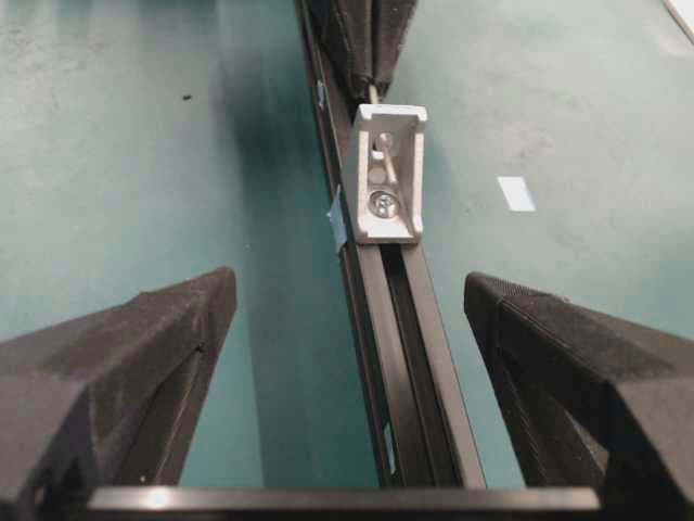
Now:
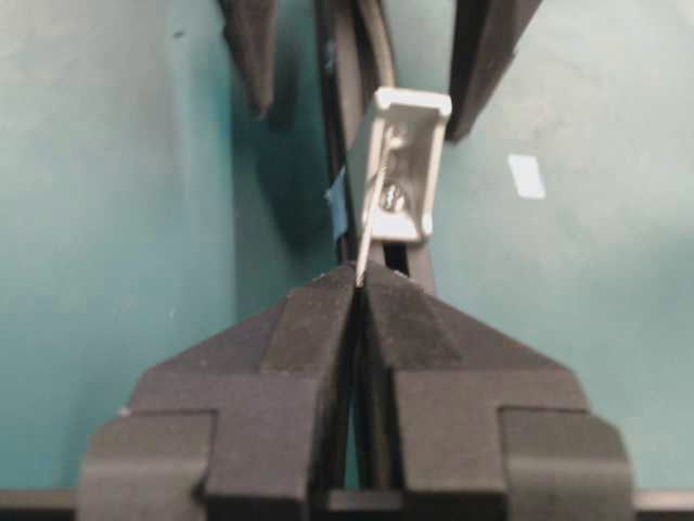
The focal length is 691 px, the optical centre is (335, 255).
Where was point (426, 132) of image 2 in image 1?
[409, 141]
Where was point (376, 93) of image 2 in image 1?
[358, 108]
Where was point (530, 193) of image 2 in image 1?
[521, 208]
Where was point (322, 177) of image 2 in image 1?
[323, 203]
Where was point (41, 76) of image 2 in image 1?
[67, 141]
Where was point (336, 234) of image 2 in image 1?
[338, 248]
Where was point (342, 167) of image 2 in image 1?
[337, 186]
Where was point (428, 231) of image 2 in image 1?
[419, 229]
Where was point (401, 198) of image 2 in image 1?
[393, 205]
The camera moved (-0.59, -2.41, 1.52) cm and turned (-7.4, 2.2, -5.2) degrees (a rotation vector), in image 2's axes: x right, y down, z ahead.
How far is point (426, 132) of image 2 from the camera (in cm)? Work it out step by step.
Match in image 1: (409, 141)
Lens distortion: small
Corrected for the turn = (409, 141) rotated by (7.4, -2.2, 5.2) degrees = (398, 54)
Disparity in y = 54 - 132 = -78 px
Pixels from centre = 54 - 255 = -201 px
Depth = (focal length * move down - pixels from centre * move ahead) / disparity = (691 * (-2.41) - (-201) * 1.52) / (-78) = (-1665.31 - (-305.52)) / (-78) = -1359.79 / (-78) = 17.4 cm
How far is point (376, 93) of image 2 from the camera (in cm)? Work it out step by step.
Match in image 1: (358, 108)
Lens distortion: small
Corrected for the turn = (358, 108) rotated by (7.4, -2.2, 5.2) degrees = (350, 13)
Disparity in y = 13 - 93 = -80 px
Pixels from centre = 13 - 255 = -242 px
Depth = (focal length * move down - pixels from centre * move ahead) / disparity = (691 * (-2.41) - (-242) * 1.52) / (-80) = (-1665.31 - (-367.84)) / (-80) = -1297.47 / (-80) = 16.2 cm
